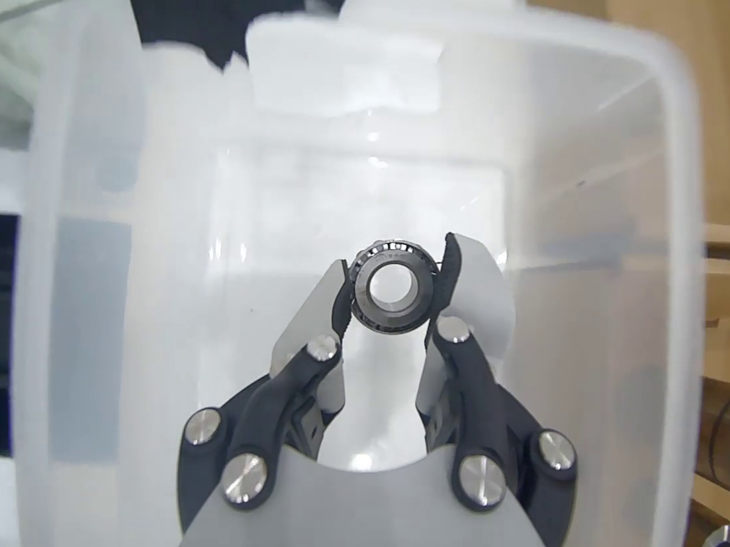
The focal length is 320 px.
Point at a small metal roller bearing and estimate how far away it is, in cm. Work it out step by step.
Location: (406, 314)
Edge pixels: (383, 333), (399, 240)
Span in pixels = √((399 - 383)² + (333 - 240)²) = 94 px
Actual span ≈ 3.6 cm
Distance = focal length · actual span / span in pixels = 320 · 3.6 / 94 = 12.3 cm
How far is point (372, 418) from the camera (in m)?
0.174
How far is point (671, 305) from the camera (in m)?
0.093
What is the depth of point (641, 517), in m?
0.095
